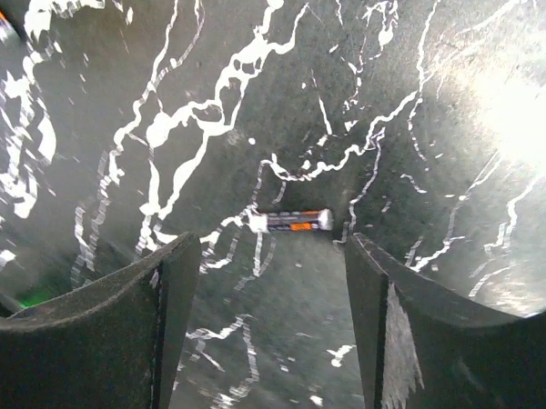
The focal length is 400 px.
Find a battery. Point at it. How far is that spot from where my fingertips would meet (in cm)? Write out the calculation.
Where the fingertips would meet: pixel (270, 241), depth ≈ 14.9 cm
Battery: pixel (310, 220), depth ≈ 19.5 cm
Ahead = object depth - fingertip depth = 19.5 - 14.9 = 4.6 cm
Right of the fingertips ≈ 1.8 cm
Down from the fingertips ≈ -0.5 cm
Straight-line distance = √(ahead² + right² + down²) = √(4.6² + 1.8² + (-0.5)²) = 5.0 cm
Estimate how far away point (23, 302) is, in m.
0.297
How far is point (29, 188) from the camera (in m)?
0.269
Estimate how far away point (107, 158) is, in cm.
24.1
